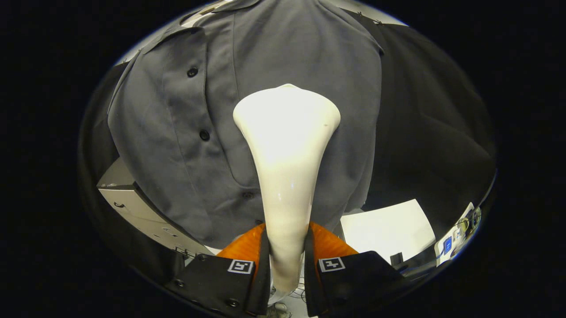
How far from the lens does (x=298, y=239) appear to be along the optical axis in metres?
0.102

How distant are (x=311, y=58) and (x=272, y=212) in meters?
0.191

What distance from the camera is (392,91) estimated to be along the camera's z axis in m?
0.661

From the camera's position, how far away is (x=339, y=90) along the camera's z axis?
0.458 ft

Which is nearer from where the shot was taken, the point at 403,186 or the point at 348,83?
the point at 348,83

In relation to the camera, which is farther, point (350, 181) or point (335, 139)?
point (350, 181)

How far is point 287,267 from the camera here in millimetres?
97

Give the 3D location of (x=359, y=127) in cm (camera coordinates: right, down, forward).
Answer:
(9.2, -4.9, 16.0)

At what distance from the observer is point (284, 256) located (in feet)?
0.317

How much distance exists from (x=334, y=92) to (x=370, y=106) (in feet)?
0.164

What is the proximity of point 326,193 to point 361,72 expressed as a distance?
0.204 m

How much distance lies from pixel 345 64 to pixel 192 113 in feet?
0.670

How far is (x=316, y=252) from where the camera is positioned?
77mm

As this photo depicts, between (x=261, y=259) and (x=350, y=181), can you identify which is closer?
(x=261, y=259)

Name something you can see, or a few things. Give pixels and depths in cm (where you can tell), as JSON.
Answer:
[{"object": "grey button-up shirt", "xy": [185, 132], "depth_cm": 15.6}, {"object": "white tabletop", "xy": [389, 229]}, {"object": "white garment steamer", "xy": [286, 159]}]

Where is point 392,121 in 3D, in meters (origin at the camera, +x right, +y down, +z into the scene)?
(0.756, -0.321, 0.767)

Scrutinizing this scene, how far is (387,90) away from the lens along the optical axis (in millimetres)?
682

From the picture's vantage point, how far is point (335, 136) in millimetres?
170
